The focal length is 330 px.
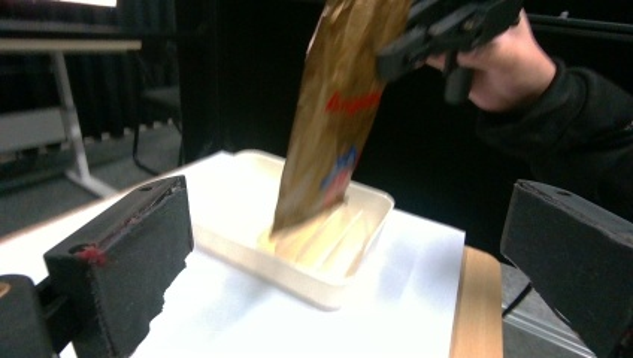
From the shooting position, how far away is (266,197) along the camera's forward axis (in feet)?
1.447

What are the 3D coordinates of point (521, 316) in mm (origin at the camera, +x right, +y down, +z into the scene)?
(803, 539, 1258)

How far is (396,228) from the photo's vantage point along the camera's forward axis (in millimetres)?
519

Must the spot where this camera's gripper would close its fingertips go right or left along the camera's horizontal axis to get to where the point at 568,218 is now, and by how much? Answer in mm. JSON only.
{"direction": "right", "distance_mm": 45}

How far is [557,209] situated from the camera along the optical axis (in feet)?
0.237

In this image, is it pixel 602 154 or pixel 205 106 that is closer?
pixel 602 154

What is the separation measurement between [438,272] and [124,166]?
2005mm

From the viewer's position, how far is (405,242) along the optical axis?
48.8 cm

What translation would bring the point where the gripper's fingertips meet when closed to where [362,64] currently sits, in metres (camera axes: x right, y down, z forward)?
(0.019, -0.080, 0.091)

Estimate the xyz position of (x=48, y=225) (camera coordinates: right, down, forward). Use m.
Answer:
(-0.351, 0.061, 0.420)

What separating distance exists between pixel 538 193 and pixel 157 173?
2.052 metres

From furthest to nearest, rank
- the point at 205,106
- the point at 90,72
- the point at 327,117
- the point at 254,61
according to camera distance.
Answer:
1. the point at 90,72
2. the point at 205,106
3. the point at 254,61
4. the point at 327,117

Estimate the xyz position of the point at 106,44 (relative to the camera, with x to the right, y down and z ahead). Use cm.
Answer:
(-73.9, -47.8, 113.2)

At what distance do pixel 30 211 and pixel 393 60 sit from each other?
1.837 metres

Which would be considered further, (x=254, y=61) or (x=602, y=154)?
(x=254, y=61)

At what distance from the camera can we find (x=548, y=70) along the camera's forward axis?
0.288 m

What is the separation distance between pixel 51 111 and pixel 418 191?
1.670m

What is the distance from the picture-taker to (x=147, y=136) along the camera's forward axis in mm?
2381

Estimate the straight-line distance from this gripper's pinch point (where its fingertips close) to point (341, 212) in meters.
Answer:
0.320

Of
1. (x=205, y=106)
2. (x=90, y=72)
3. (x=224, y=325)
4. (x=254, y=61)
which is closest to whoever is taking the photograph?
(x=224, y=325)

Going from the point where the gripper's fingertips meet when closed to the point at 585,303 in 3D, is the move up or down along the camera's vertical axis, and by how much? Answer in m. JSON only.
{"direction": "down", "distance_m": 0.018}

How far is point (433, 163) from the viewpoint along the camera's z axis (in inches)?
31.36

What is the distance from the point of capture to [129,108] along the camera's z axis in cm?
233.4

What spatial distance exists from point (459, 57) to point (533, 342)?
133.9 centimetres

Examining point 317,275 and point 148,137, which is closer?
point 317,275

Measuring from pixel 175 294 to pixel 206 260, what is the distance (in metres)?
0.061

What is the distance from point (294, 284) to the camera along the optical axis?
354 millimetres
